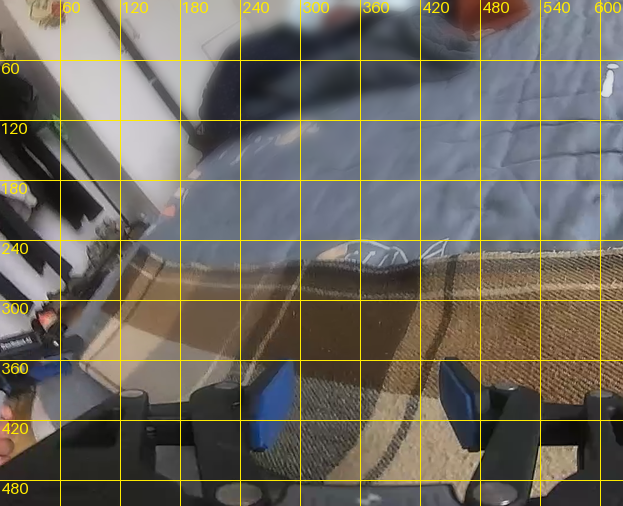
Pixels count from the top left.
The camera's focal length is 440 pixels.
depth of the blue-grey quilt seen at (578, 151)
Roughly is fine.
0.29 meters
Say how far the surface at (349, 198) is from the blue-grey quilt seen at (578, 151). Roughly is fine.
0.22 meters
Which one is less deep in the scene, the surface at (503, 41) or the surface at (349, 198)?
the surface at (349, 198)
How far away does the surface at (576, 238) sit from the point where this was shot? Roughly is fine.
0.23 meters
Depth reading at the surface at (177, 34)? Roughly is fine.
2.01 meters
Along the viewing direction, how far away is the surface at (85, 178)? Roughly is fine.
1.99 meters
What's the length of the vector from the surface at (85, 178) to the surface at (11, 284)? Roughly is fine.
0.65 meters
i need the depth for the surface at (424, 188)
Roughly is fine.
0.37 meters
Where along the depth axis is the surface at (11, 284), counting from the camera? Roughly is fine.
1.66 meters
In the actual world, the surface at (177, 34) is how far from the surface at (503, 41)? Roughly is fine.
1.97 meters
